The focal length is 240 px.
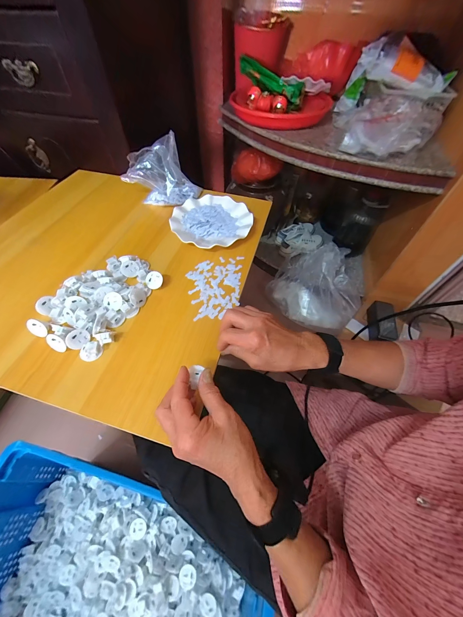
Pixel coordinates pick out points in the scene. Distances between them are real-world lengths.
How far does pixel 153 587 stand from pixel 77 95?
1049 mm

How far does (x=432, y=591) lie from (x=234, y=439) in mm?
203

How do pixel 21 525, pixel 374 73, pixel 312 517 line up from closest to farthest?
pixel 312 517
pixel 21 525
pixel 374 73

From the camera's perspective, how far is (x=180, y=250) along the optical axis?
1.706 ft

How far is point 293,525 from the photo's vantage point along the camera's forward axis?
0.24 m

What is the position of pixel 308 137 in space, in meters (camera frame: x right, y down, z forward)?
(0.246, -0.548, 0.756)

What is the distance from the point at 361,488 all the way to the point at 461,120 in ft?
3.28

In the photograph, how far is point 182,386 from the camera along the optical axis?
0.902 feet

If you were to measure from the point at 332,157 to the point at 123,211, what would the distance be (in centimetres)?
62.1

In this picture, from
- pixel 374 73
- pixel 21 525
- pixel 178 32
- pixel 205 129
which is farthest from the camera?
pixel 205 129

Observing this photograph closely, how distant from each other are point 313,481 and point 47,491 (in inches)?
25.70

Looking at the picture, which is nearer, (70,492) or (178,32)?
(70,492)

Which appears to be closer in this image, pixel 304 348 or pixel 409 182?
pixel 304 348

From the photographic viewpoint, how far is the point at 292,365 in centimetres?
31.5

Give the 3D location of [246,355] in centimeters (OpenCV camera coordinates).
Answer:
(2.2, 6.7, 33.8)

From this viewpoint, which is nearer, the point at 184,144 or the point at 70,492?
the point at 70,492

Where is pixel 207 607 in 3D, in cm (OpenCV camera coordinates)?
(-4.4, 56.0, 44.1)

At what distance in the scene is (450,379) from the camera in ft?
1.02

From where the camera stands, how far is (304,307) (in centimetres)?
104.3

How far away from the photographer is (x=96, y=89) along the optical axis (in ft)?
1.77

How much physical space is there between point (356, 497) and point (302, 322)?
783 mm

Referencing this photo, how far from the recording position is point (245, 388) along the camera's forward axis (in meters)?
0.51

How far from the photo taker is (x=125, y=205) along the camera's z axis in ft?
2.04
